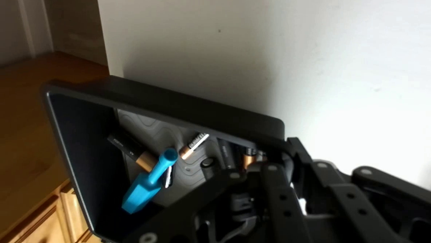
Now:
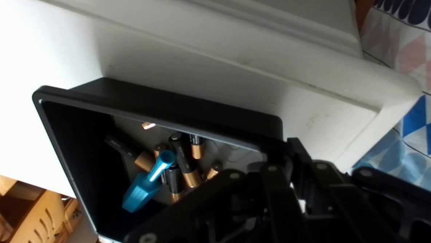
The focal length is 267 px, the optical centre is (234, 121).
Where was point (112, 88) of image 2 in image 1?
moved
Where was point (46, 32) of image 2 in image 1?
out of view
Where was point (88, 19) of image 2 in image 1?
out of view
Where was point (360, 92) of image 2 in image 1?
out of view
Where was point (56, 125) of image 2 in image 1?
moved
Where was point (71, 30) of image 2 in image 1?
out of view
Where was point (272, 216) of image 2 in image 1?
on the gripper
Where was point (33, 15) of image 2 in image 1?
out of view
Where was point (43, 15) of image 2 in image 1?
out of view
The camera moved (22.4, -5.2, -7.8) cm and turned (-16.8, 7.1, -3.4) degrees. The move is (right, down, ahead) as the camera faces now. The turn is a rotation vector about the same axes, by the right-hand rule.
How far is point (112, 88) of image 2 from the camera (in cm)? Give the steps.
In image 1: it moved, so can't triangulate
Depth by eye ≈ 19.4 cm
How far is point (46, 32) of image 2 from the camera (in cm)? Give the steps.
In image 1: out of view, so can't triangulate
Depth by eye ≈ 19.5 cm
